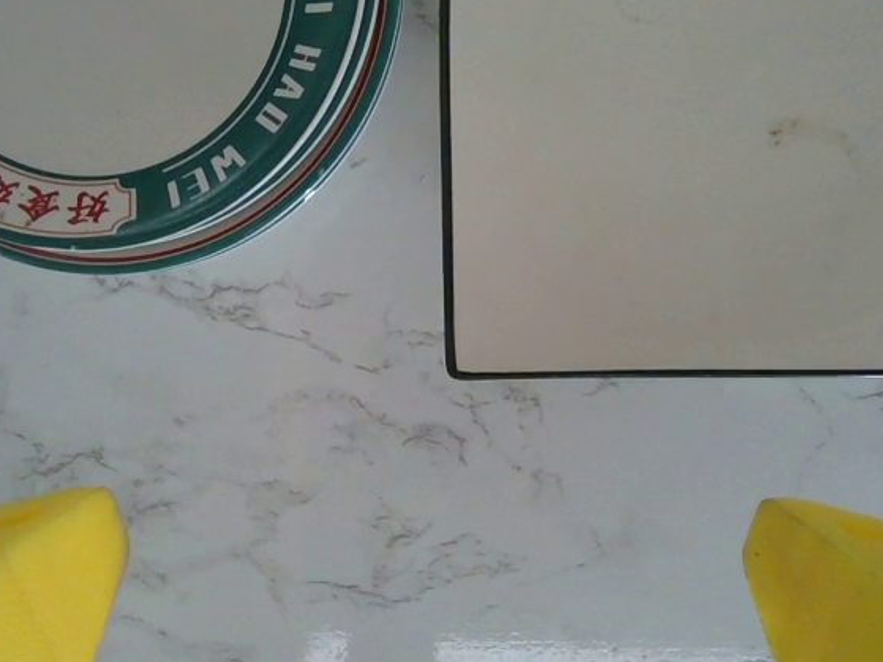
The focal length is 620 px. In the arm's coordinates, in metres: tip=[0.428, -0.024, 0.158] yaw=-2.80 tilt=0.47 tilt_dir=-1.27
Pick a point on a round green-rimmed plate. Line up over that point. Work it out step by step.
Round green-rimmed plate: pixel (135, 100)
Where the gripper would land: (430, 393)
Gap right in the picture ≈ -0.101 m
Gap up in the picture ≈ 0.102 m
Picture right, in the arm's axes = (cos(yaw), sin(yaw)) = (cos(-2.80), sin(-2.80)) = (-0.942, -0.335)
Picture up, in the arm's axes = (-sin(yaw), cos(yaw)) = (0.335, -0.942)
Move = gap right × picture right + gap up × picture up = -0.101 × (-0.942, -0.335) + 0.102 × (0.335, -0.942) = (0.129, -0.062) m
Goal = tip + move = (0.428, -0.024) + (0.129, -0.062) = (0.557, -0.086) m
Distance to move = √(0.129² + (-0.062)²) = 0.143 m
Lined up to begin with (within 0.02 m)? 0.143 ≥ 0.02, so no
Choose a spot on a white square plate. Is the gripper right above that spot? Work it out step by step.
White square plate: pixel (686, 165)
Where the gripper would land: (430, 393)
Gap right in the picture ≈ 0.095 m
Gap up in the picture ≈ 0.087 m
Picture right, in the arm's axes = (cos(yaw), sin(yaw)) = (cos(-2.80), sin(-2.80)) = (-0.942, -0.335)
Picture up, in the arm's axes = (-sin(yaw), cos(yaw)) = (0.335, -0.942)
Move = gap right × picture right + gap up × picture up = 0.095 × (-0.942, -0.335) + 0.087 × (0.335, -0.942) = (-0.060, -0.114) m
Goal = tip + move = (0.428, -0.024) + (-0.060, -0.114) = (0.368, -0.138) m
Distance to move = √((-0.060)² + (-0.114)²) = 0.129 m
Lined up (within 0.02 m)? 0.129 ≥ 0.02, so no
